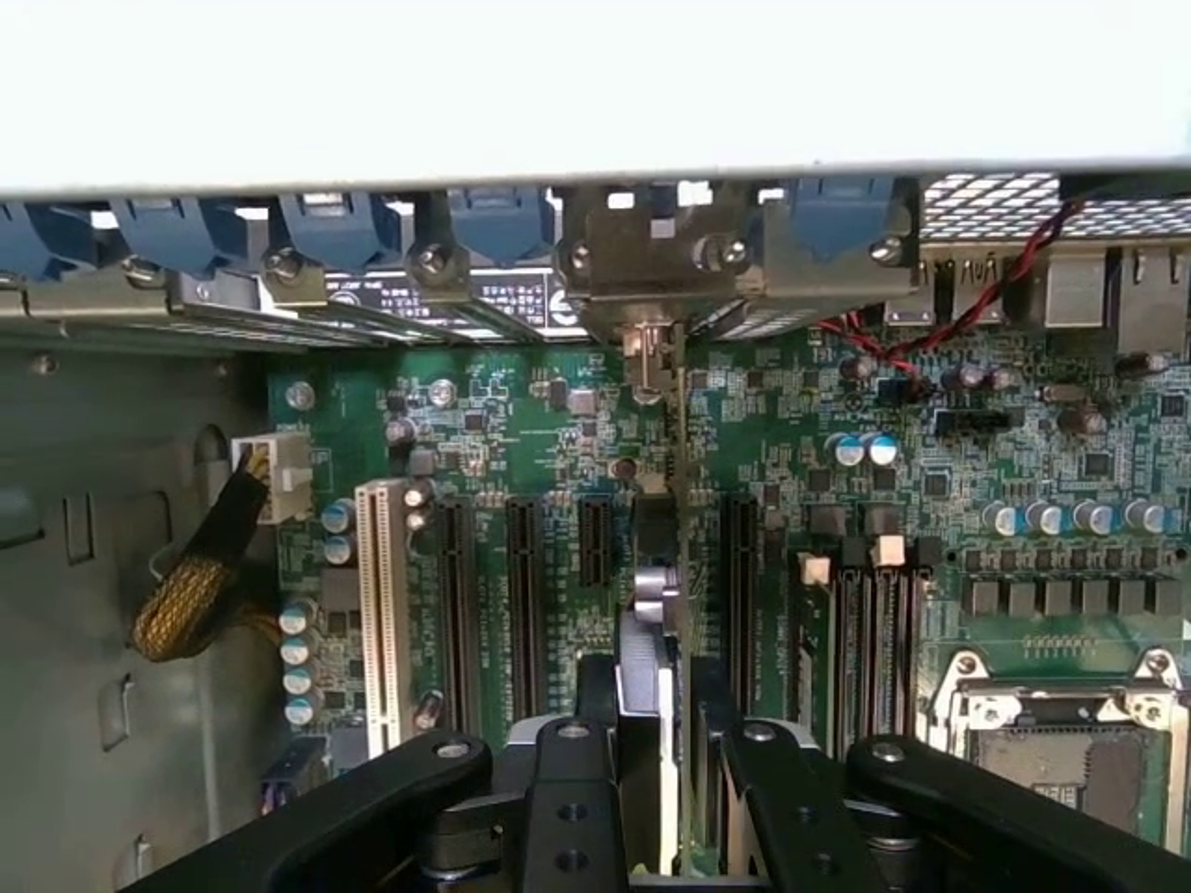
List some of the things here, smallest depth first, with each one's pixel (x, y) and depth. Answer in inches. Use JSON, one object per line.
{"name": "blue plastic clip", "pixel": [832, 216], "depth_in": 3.4}
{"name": "blue plastic clip", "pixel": [354, 231], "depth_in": 3.4}
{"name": "blue plastic clip", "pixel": [507, 226], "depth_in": 3.5}
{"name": "blue plastic clip", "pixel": [194, 237], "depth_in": 3.5}
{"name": "blue plastic clip", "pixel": [38, 242], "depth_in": 3.5}
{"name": "black cable bundle", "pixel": [192, 603], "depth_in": 5.9}
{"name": "green motherboard", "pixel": [851, 538], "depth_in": 7.7}
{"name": "white expansion slot", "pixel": [384, 599], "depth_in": 8.1}
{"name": "black expansion slot", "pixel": [523, 514], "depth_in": 8.1}
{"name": "black memory slot", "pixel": [909, 583], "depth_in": 8.1}
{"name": "black expansion slot", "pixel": [739, 531], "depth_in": 8.1}
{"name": "black expansion slot", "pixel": [596, 523], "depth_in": 8.2}
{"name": "black memory slot", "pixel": [849, 588], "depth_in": 8.2}
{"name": "black memory slot", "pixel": [884, 650], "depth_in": 8.3}
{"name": "black expansion slot", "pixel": [458, 592], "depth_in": 8.3}

